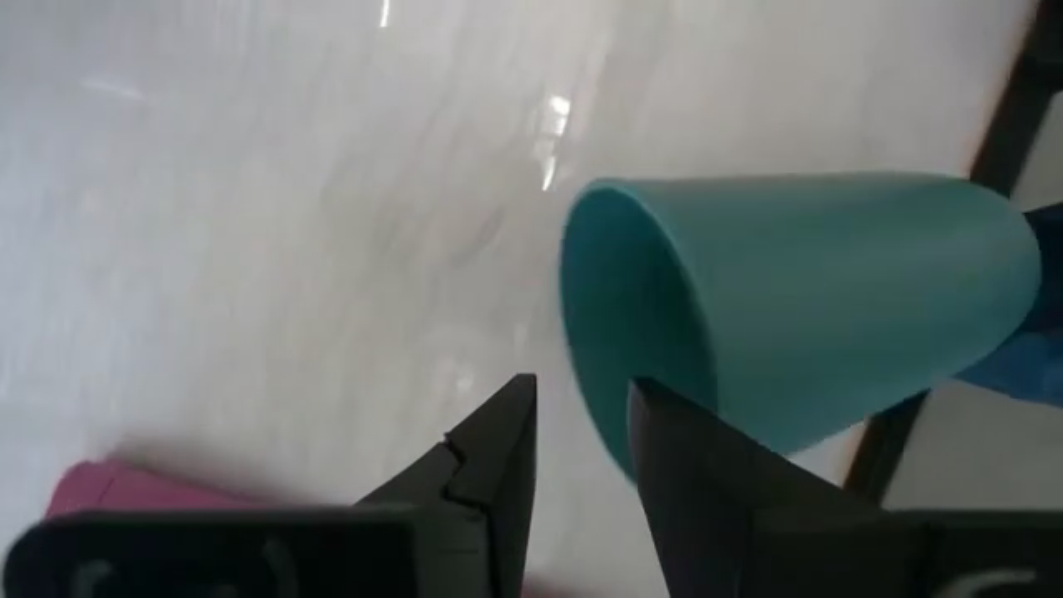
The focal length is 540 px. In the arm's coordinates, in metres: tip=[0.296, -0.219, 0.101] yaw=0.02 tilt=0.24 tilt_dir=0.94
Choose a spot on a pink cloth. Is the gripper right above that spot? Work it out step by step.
Pink cloth: at (133, 490)
Going straight down, the gripper lands at: (522, 310)
Offset right in the image: about -0.146 m
Offset up in the image: about -0.062 m
Image right, in the arm's axes = (cos(yaw), sin(yaw)) = (cos(0.02), sin(0.02)) = (1.000, 0.020)
Image up, in the arm's axes = (-sin(yaw), cos(yaw)) = (-0.020, 1.000)
Move = offset right * image right + offset up * image up = -0.146 * (1.000, 0.020) + (-0.062) * (-0.020, 1.000) = (-0.145, -0.065) m
Target = tip + move = (0.296, -0.219) + (-0.145, -0.065) = (0.151, -0.284) m
Length of the move = sqrt((-0.145)^2 + (-0.065)^2) = 0.159 m
Lined up (within 0.02 m)? 0.159 >= 0.02, so no
